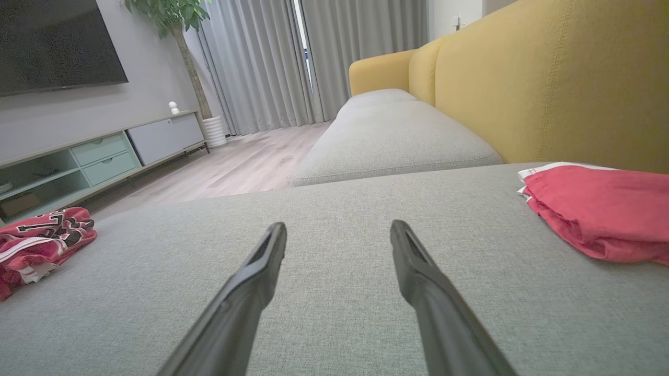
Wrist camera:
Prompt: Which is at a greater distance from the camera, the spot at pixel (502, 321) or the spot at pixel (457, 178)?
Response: The spot at pixel (457, 178)

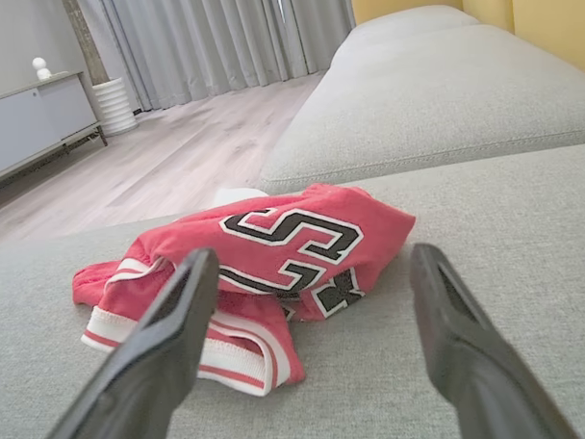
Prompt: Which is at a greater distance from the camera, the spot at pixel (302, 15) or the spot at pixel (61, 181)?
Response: The spot at pixel (302, 15)

